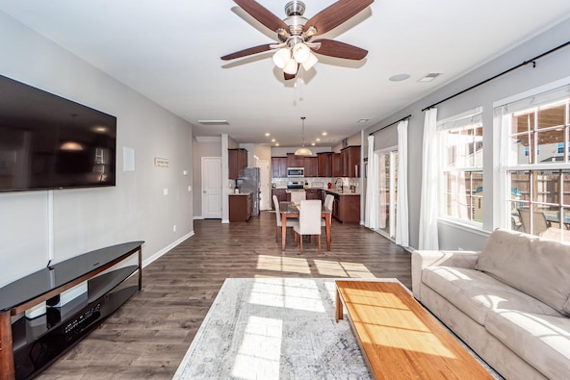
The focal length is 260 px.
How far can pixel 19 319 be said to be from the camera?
6.69 feet

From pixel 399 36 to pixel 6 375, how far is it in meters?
3.82

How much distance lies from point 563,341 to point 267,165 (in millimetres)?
9845

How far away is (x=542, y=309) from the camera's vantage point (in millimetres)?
1894

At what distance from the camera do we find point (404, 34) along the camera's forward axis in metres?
2.48

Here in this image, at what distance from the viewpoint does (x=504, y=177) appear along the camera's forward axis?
3.02 m

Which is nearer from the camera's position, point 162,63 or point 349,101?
point 162,63

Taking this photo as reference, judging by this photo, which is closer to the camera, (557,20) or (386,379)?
(386,379)

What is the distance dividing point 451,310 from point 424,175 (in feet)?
7.74

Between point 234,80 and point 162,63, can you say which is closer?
point 162,63

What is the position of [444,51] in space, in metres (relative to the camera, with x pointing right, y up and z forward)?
(1.67, 1.46, 2.85)

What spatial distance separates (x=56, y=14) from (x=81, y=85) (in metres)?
0.88

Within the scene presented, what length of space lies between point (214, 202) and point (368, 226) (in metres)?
4.78

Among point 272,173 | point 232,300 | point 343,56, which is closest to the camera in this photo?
point 343,56

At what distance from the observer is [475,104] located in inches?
131

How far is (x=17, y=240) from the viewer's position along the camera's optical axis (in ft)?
6.72

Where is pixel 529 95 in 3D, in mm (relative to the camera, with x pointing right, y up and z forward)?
(2340, 906, 2625)

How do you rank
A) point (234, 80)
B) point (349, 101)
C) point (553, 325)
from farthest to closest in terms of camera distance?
point (349, 101), point (234, 80), point (553, 325)

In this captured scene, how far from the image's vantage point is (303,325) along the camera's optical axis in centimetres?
241

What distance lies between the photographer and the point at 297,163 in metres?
11.0

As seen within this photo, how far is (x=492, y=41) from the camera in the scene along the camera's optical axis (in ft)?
8.74

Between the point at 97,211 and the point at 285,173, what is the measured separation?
338 inches

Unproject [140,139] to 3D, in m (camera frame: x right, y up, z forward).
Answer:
(-2.21, 0.76, 3.97)
